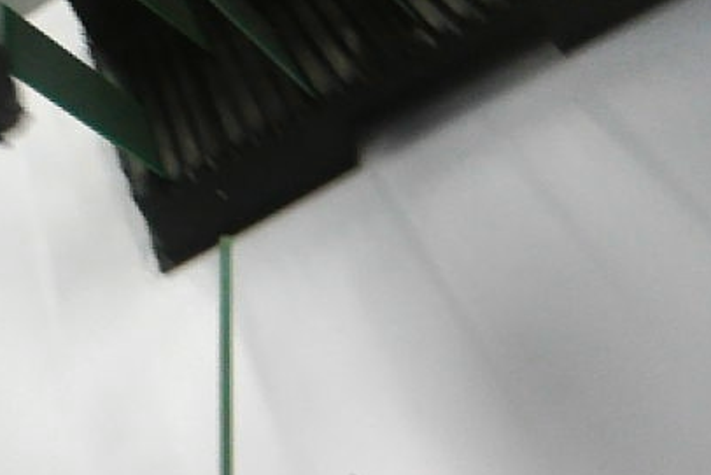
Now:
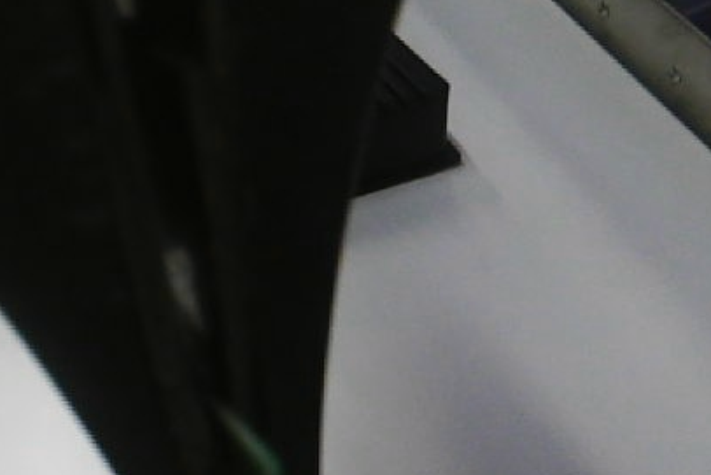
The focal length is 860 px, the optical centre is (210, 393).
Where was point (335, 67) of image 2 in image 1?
moved
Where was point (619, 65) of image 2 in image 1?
out of view
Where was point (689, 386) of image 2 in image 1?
out of view
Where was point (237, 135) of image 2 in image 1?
moved
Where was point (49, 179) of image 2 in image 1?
moved
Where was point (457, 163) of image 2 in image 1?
out of view
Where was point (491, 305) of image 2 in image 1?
out of view
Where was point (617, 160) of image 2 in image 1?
out of view
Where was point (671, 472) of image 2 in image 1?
out of view
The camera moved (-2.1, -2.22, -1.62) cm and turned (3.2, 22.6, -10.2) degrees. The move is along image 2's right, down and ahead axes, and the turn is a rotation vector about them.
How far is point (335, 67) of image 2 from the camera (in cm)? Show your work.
Same point in image 1: it moved, so can't triangulate
Depth by eye ≈ 7.0 cm
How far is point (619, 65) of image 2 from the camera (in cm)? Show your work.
Same point in image 1: out of view, so can't triangulate
Depth by eye ≈ 44.4 cm
